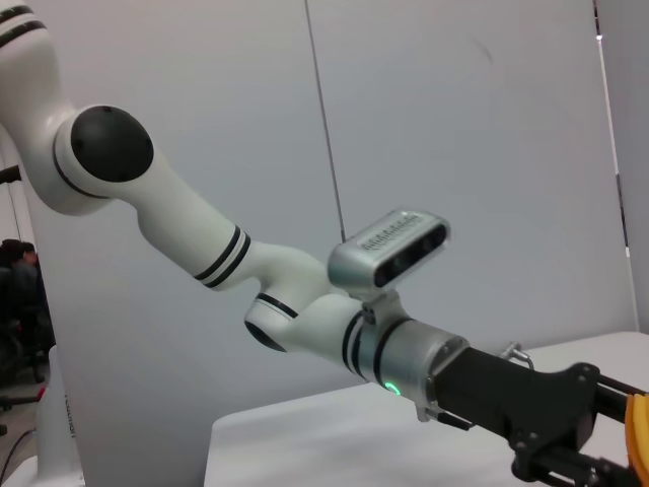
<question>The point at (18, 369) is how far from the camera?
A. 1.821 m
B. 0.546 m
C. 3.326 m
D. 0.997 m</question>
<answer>C</answer>
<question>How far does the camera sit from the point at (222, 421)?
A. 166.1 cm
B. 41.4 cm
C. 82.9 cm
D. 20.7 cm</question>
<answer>C</answer>
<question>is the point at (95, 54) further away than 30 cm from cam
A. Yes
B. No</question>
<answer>A</answer>
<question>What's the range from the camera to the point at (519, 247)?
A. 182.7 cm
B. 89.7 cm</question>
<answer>B</answer>
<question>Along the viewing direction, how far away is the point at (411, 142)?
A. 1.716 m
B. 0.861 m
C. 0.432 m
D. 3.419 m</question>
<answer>B</answer>
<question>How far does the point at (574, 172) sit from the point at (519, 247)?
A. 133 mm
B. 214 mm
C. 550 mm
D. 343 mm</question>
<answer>A</answer>
